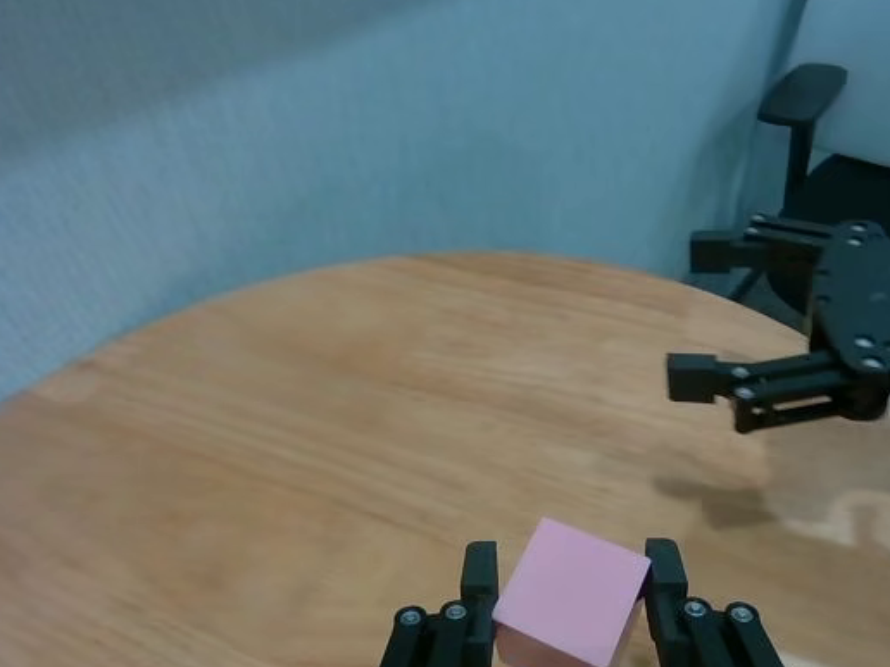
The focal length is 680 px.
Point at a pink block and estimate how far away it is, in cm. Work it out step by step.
Pixel: (564, 614)
Edge pixels: (510, 582), (628, 633)
Apparent size = √((628 - 510)² + (633 - 582)²) = 129 px
Actual size ≈ 3.0 cm
Depth = focal length · actual size / apparent size = 680 · 3.0 / 129 = 15.8 cm
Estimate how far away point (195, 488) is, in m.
0.34
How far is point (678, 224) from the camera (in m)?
1.14
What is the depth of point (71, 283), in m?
0.40
